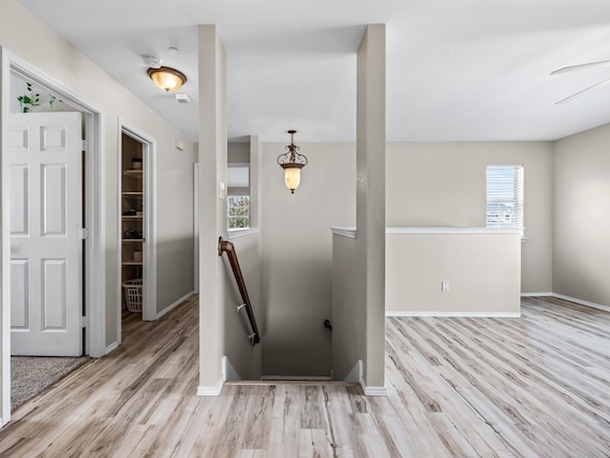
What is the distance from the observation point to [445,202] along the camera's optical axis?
17.5 ft

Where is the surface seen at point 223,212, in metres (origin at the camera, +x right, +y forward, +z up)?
(-0.59, 2.44, 0.12)

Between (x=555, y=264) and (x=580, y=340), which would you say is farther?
(x=555, y=264)

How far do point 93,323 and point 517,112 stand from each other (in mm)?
4782

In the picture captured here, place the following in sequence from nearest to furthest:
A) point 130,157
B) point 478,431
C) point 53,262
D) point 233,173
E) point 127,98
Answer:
point 478,431 < point 53,262 < point 127,98 < point 130,157 < point 233,173

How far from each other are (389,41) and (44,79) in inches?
89.5

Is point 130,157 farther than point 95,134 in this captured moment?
Yes

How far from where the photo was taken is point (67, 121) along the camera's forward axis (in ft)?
8.57

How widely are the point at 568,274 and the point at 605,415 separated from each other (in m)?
3.75

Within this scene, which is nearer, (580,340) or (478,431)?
(478,431)

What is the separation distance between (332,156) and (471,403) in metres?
4.01

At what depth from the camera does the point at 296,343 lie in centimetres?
515

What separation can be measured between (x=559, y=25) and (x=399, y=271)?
2811mm

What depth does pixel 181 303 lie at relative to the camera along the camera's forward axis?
4.58 meters

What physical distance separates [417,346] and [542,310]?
245 centimetres

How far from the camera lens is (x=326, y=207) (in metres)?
5.41

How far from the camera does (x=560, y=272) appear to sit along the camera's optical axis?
5.22 meters

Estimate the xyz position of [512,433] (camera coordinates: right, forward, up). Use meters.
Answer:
(1.09, 1.82, -1.07)

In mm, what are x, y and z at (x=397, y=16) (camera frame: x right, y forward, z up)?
(558, 2081, 1289)

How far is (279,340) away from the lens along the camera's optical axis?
518 centimetres

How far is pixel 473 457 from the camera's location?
1616mm

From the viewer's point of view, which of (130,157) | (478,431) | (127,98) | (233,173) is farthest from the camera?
(233,173)

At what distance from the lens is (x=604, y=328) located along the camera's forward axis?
3694 mm
